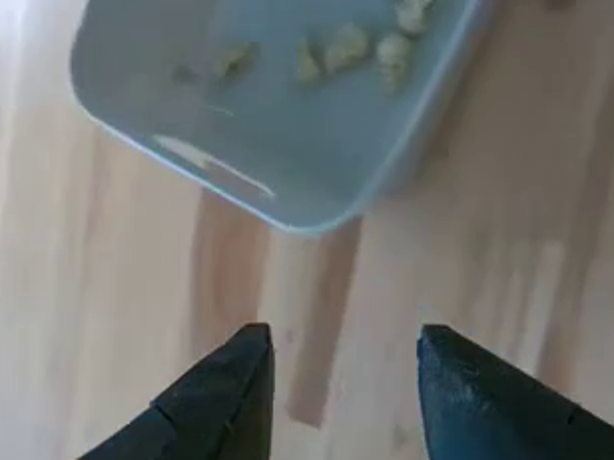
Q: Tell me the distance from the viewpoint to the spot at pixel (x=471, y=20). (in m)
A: roughly 0.250 m
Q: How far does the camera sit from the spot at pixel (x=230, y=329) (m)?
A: roughly 0.330 m
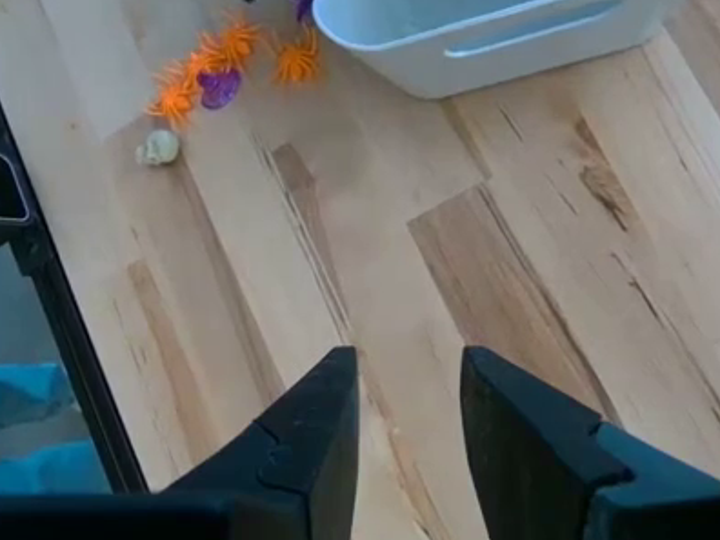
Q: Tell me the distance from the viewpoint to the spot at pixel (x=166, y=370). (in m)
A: roughly 0.306 m
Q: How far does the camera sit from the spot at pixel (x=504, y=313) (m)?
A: roughly 0.256 m
